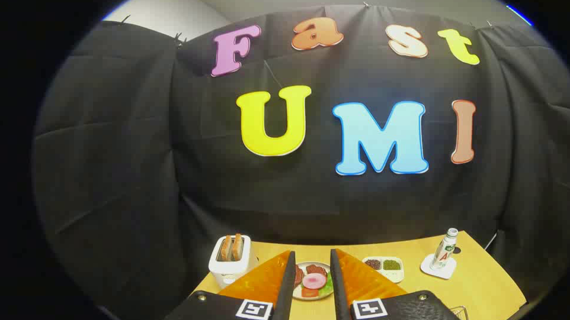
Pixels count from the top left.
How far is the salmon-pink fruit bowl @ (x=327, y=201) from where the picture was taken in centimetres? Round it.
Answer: The camera can't see the salmon-pink fruit bowl from here.
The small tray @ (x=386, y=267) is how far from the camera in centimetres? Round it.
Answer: The small tray @ (x=386, y=267) sits about 53 centimeters away.
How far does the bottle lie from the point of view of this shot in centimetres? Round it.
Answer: Estimated at 40 centimeters.
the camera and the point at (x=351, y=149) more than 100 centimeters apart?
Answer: nope
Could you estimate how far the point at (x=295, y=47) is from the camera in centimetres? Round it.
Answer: Depth: 69 centimeters.
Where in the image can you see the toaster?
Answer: (x=231, y=259)
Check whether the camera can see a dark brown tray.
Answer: nope
